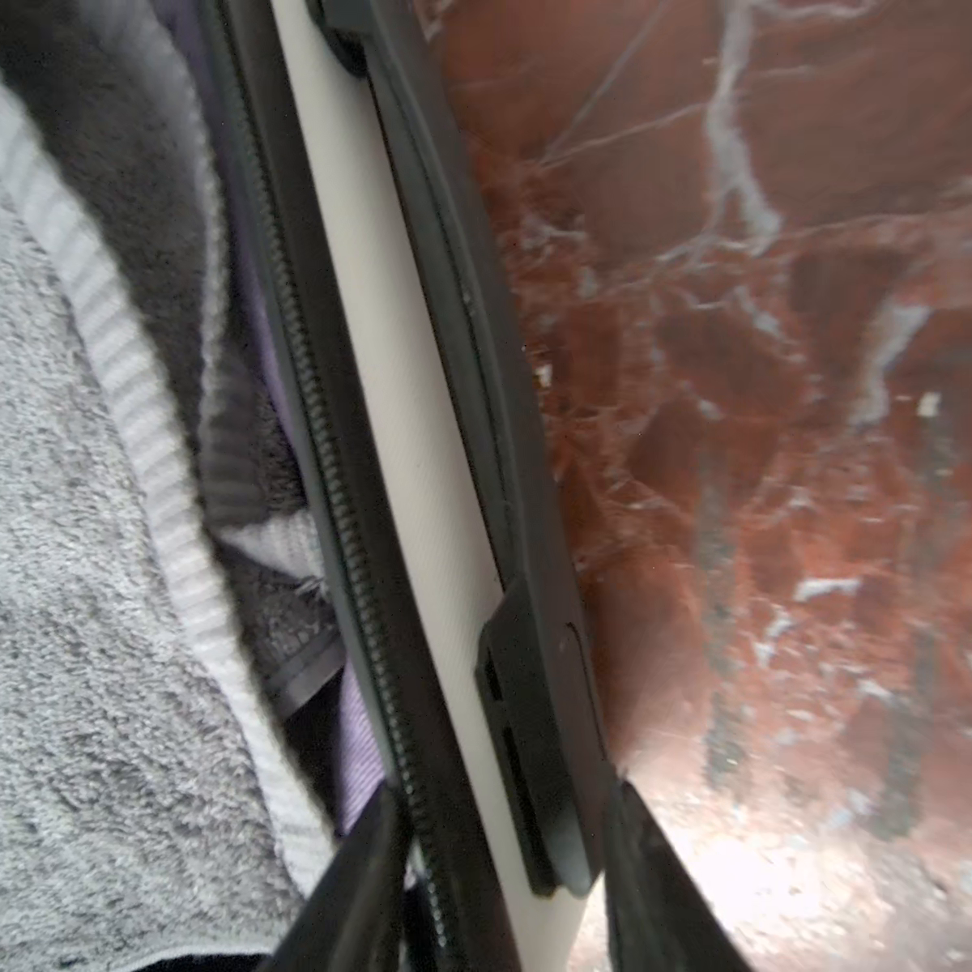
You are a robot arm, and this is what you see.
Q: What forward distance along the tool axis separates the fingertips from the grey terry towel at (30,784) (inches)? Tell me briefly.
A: Approximately 0.8 inches.
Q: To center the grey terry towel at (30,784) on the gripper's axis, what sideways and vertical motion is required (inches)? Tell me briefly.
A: Go 4.0 inches to the left and 0.8 inches down.
